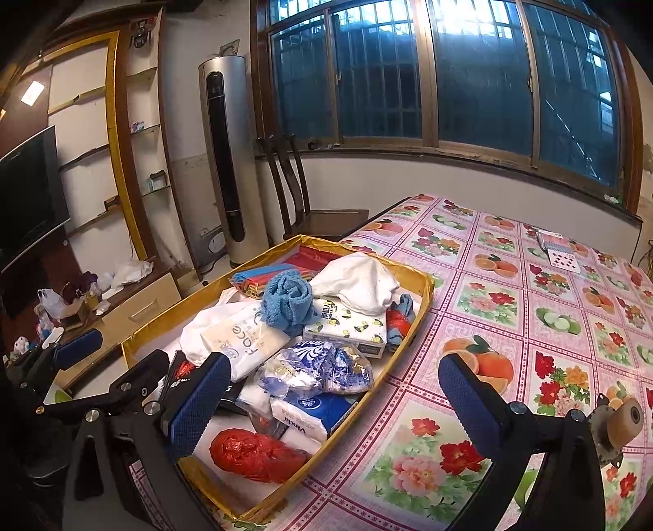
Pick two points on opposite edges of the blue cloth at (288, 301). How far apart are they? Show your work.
Actual span ≈ 4.6 cm
Endpoints: (276, 328), (301, 276)
Span in pixels = √((301 - 276)² + (328 - 276)²) = 58 px
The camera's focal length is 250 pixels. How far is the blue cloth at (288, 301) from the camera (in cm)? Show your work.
Distance = focal length · actual span / span in pixels = 250 · 4.6 / 58 = 19.8 cm
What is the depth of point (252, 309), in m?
0.21
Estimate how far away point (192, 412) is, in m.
0.07
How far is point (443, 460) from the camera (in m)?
0.15
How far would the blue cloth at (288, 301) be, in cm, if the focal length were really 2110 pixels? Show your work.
Distance = focal length · actual span / span in pixels = 2110 · 4.6 / 58 = 167.3 cm
